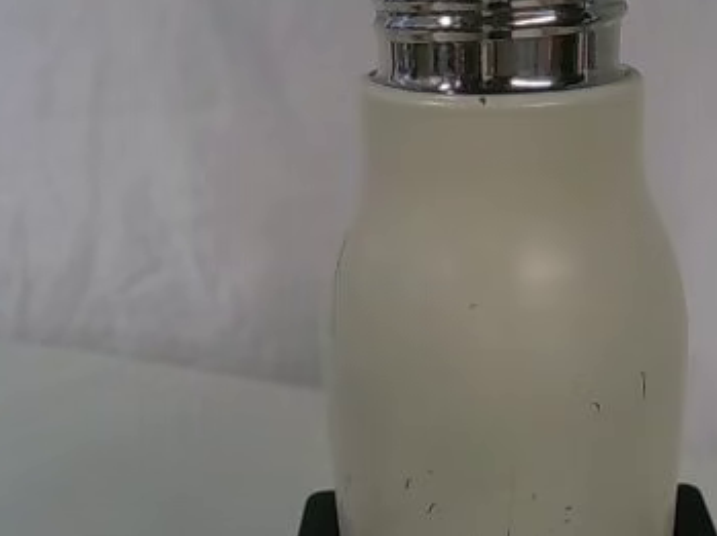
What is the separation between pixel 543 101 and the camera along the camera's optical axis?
0.116 meters

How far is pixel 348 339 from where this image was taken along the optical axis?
0.140 m

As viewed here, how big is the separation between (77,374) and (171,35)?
0.225 metres

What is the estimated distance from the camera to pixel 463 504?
13.3cm

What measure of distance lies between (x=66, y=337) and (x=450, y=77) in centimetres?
58.8

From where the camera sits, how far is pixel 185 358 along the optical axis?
62.5 centimetres

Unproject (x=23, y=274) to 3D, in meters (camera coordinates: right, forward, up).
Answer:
(-0.248, 0.646, -0.004)

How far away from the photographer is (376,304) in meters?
0.132

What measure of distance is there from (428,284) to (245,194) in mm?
450

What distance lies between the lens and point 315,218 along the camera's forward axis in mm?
552

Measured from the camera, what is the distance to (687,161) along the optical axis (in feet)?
1.517

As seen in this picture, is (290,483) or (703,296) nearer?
(290,483)

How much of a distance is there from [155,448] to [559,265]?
1.249 feet

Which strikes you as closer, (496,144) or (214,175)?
(496,144)

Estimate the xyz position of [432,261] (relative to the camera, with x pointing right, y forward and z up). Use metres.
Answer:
(0.012, 0.125, 0.001)

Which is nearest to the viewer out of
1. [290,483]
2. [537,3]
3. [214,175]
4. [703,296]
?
[537,3]

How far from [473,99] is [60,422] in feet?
1.403

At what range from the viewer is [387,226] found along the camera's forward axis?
0.131 meters

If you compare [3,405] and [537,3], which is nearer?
[537,3]

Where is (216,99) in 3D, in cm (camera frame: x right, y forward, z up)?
(-9.1, 54.7, 11.1)

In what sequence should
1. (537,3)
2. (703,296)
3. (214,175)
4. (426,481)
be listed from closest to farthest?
(537,3)
(426,481)
(703,296)
(214,175)

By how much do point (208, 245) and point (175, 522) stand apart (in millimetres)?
230

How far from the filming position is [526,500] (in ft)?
0.429
